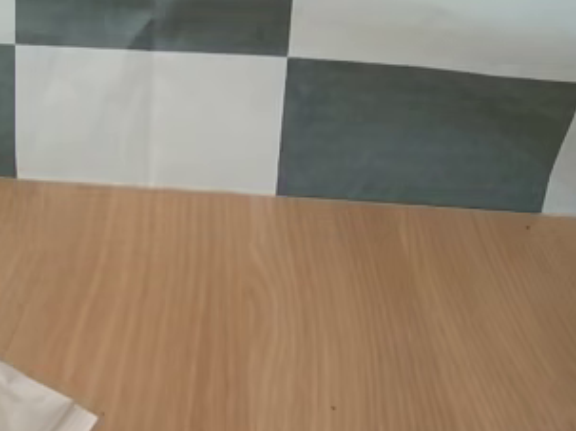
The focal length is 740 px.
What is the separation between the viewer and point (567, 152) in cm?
44.6

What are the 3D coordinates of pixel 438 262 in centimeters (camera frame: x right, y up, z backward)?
(7.8, -2.6, -40.6)

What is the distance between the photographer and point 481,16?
0.412 m

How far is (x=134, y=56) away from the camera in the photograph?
0.423m

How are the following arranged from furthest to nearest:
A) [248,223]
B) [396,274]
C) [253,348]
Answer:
1. [248,223]
2. [396,274]
3. [253,348]

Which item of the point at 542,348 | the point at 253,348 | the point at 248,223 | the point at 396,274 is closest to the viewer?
the point at 253,348

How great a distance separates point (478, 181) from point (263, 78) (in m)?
0.139

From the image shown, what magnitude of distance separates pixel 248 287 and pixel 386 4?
170 mm

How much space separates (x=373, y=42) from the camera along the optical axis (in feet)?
1.382

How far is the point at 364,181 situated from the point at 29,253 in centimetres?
20.1

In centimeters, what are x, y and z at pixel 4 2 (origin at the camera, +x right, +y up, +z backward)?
(-16.0, 12.1, -40.8)

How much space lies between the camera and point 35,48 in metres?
0.417

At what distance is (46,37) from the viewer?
41.6 cm

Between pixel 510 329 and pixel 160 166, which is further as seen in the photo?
pixel 160 166

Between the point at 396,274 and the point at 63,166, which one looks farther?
the point at 63,166

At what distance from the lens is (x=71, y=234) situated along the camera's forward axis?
386mm

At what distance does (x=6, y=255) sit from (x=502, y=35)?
0.284m

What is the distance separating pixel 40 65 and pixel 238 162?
5.06 inches

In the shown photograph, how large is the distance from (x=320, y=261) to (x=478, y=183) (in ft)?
0.391

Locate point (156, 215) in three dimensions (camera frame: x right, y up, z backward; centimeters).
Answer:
(-7.5, 0.0, -41.4)

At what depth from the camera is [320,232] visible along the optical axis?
0.418 m

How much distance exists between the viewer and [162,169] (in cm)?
44.2

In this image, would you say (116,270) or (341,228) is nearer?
(116,270)
